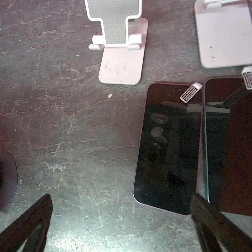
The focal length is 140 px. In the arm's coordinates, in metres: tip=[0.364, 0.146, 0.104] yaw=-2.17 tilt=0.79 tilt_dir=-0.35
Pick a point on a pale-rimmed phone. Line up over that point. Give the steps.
Pale-rimmed phone: pixel (245, 148)
Spot straight below the gripper: (136, 188)
Error right in the image ≈ 0.123 m
Error up in the image ≈ 0.043 m
Image right, in the arm's axes = (cos(yaw), sin(yaw)) = (cos(-2.17), sin(-2.17)) = (-0.564, -0.826)
Image up, in the arm's axes = (-sin(yaw), cos(yaw)) = (0.826, -0.564)
Move = error right × image right + error up × image up = 0.123 × (-0.564, -0.826) + 0.043 × (0.826, -0.564) = (-0.034, -0.126) m
New position = tip + move = (0.364, 0.146) + (-0.034, -0.126) = (0.330, 0.020) m
Distance to move = √((-0.034)² + (-0.126)²) = 0.131 m
Lined up before the move (within 0.02 m)? 0.131 ≥ 0.02, so no
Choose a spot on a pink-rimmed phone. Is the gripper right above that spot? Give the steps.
Pink-rimmed phone: pixel (168, 148)
Spot straight below the gripper: (136, 188)
Error right in the image ≈ 0.042 m
Error up in the image ≈ 0.045 m
Image right, in the arm's axes = (cos(yaw), sin(yaw)) = (cos(-2.17), sin(-2.17)) = (-0.564, -0.826)
Image up, in the arm's axes = (-sin(yaw), cos(yaw)) = (0.826, -0.564)
Move = error right × image right + error up × image up = 0.042 × (-0.564, -0.826) + 0.045 × (0.826, -0.564) = (0.013, -0.060) m
New position = tip + move = (0.364, 0.146) + (0.013, -0.060) = (0.377, 0.086) m
Distance to move = √(0.013² + (-0.060)²) = 0.061 m
Lined up (within 0.02 m)? 0.061 ≥ 0.02, so no
